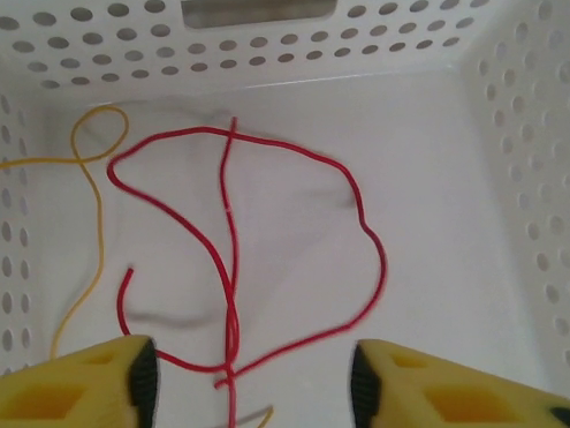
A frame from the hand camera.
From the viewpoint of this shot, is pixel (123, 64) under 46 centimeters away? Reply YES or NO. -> YES
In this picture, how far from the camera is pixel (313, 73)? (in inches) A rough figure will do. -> 10 inches
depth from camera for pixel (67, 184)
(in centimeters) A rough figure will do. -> 22 centimeters
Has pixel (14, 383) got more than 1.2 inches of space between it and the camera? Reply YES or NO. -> YES
